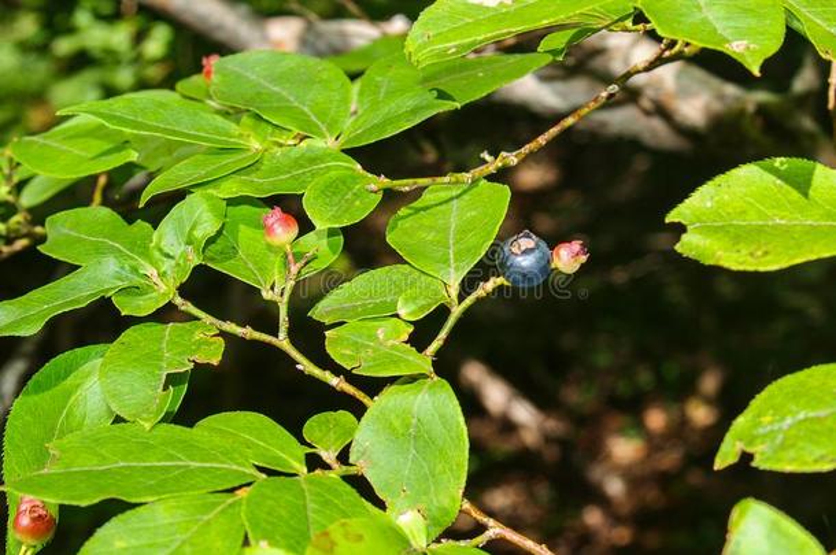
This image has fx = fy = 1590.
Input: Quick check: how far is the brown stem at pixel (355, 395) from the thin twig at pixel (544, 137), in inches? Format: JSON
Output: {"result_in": 2.0}
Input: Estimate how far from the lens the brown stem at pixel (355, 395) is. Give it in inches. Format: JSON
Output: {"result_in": 9.4}
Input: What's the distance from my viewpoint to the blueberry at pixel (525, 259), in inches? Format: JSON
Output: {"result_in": 9.7}
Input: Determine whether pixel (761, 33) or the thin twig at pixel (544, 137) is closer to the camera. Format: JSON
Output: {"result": "pixel (761, 33)"}
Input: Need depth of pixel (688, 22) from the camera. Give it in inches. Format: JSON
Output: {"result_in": 8.2}
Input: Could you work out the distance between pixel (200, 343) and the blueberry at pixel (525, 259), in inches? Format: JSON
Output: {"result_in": 2.0}
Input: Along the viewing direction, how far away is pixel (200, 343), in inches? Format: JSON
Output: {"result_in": 9.2}
